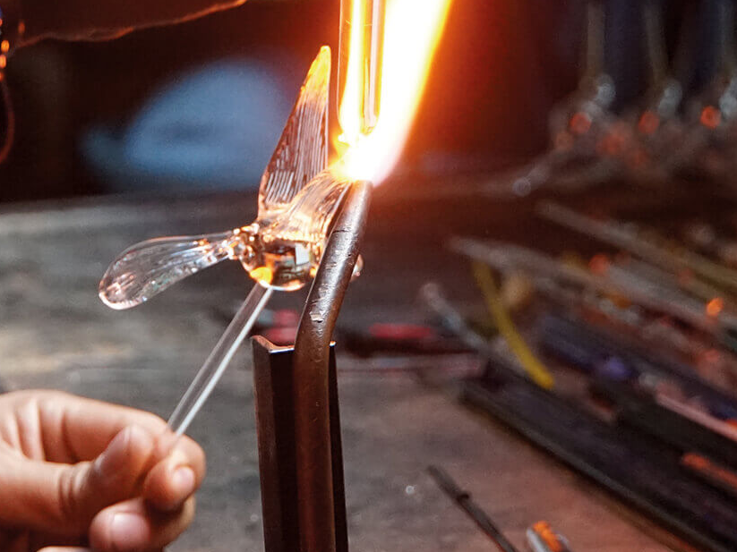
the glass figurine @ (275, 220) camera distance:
464 millimeters
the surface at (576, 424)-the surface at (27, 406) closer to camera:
the surface at (27, 406)
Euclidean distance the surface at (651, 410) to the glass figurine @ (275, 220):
229 millimeters
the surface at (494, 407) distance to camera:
642 millimeters
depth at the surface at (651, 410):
606 millimeters
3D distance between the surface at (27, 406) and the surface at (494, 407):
224 millimeters
